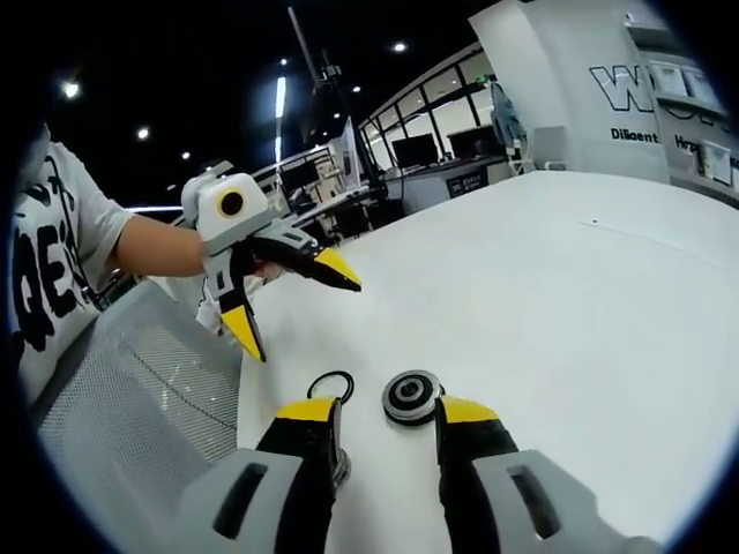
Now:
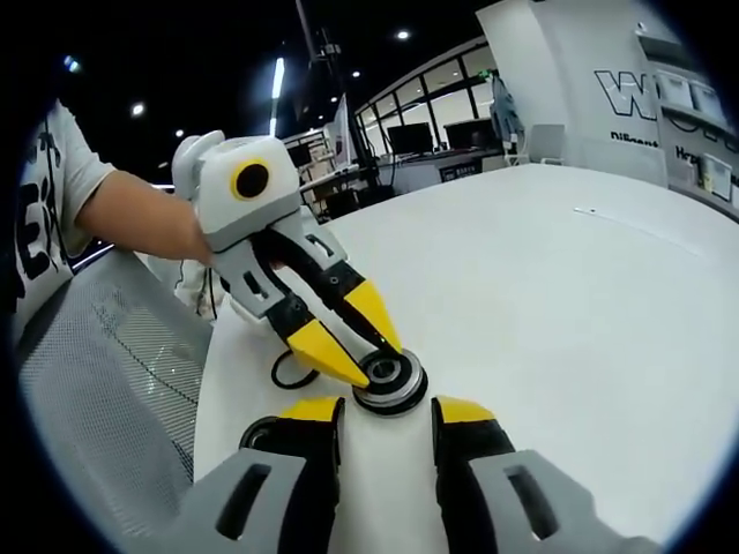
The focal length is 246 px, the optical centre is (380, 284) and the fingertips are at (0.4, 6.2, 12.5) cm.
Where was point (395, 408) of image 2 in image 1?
[417, 421]
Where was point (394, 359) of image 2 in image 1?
[417, 380]
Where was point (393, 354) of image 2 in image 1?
[417, 376]
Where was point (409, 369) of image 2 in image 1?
[430, 388]
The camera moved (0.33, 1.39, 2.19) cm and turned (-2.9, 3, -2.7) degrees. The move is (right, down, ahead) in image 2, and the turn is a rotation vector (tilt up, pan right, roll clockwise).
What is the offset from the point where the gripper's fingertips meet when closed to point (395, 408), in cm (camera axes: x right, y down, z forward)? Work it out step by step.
Same point in image 1: (417, 421)
Lens distortion: too large to triangulate
Depth: about 12.1 cm
Right of the camera: about 0.8 cm
Down from the camera: about 6.7 cm
Offset = (right, down, depth) - fingertips = (0.8, 6.7, 12.1) - (0.4, 6.2, 12.5) = (0.4, 0.5, -0.4) cm
Between the fingers? yes
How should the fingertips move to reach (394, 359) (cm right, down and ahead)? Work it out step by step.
Same point in image 1: (417, 380)
Lens distortion: small
Without the rotation = (417, 380) rotated by (2.9, -3, 2.7) degrees = (399, 367)
Parallax in y = 367 - 359 = 8 px, too small to triangulate
Depth: about 13.8 cm
Right of the camera: about 0.8 cm
Down from the camera: about 4.4 cm
Offset = (right, down, depth) - fingertips = (0.8, 4.4, 13.8) - (0.4, 6.2, 12.5) = (0.4, -1.8, 1.3) cm
Between the fingers? maybe
